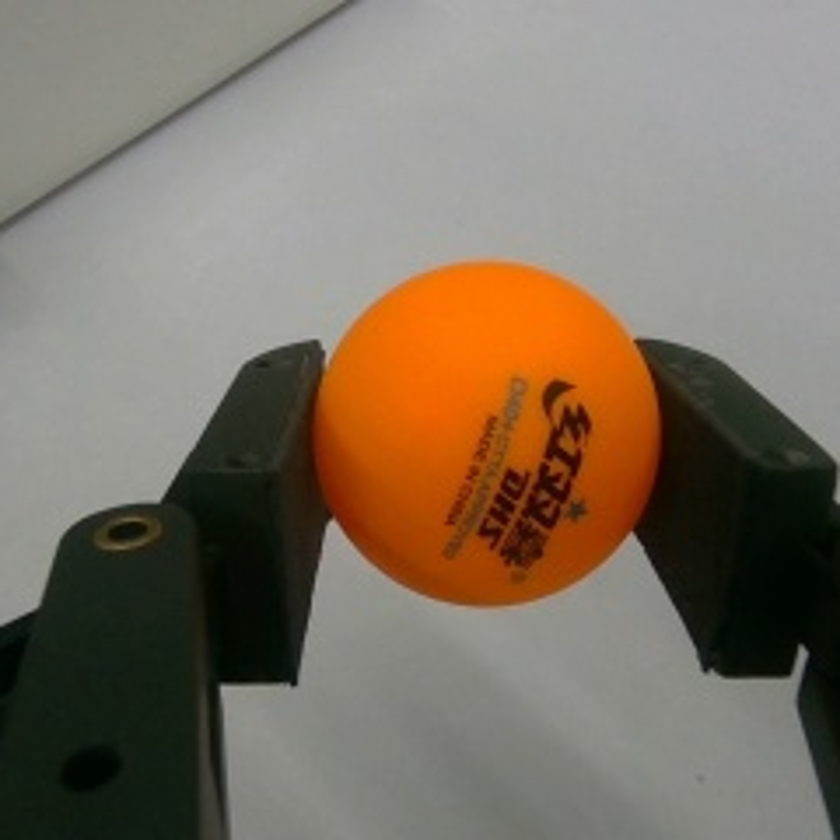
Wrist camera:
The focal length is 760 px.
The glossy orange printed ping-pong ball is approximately 4.1 centimeters in width.
